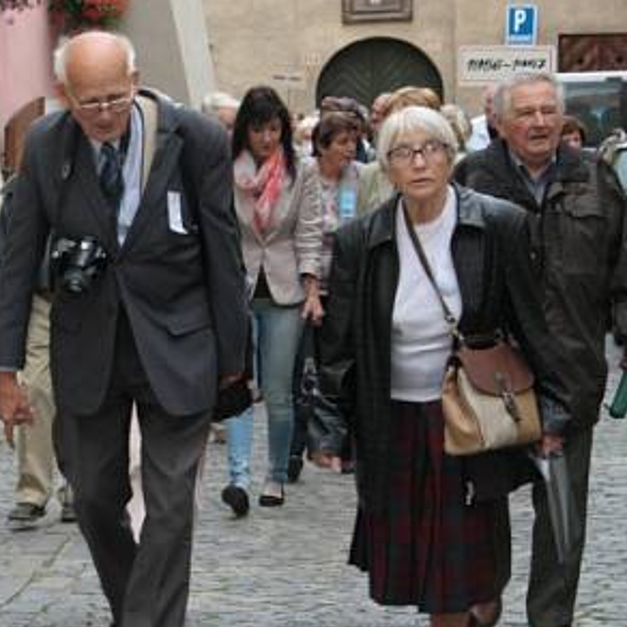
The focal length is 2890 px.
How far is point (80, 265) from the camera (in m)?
7.922
